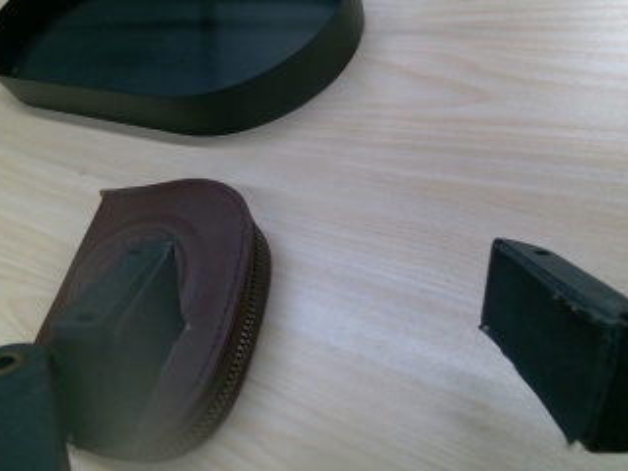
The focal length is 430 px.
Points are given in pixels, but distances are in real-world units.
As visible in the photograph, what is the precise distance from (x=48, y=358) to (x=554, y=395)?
3.32 inches

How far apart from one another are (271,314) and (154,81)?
0.19 metres

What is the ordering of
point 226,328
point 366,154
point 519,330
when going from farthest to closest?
point 366,154 → point 226,328 → point 519,330

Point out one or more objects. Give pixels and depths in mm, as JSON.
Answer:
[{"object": "pouch", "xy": [173, 285], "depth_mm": 92}]

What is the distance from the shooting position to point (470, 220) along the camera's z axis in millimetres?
171

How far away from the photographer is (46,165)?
255mm

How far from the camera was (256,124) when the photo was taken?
225 millimetres

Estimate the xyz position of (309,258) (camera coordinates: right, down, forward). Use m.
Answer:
(-0.002, 0.009, 0.180)

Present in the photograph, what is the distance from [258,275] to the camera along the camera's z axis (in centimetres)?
16.5

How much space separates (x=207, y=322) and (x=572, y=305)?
109 mm

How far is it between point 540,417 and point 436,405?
0.03 metres

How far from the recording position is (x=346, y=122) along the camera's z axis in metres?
0.21

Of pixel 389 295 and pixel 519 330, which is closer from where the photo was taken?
pixel 519 330

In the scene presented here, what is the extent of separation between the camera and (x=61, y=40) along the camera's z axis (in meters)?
0.33

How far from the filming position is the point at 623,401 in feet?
0.22

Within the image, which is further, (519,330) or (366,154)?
(366,154)

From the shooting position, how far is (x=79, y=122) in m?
0.27

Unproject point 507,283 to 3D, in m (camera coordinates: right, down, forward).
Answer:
(0.039, 0.010, 0.089)
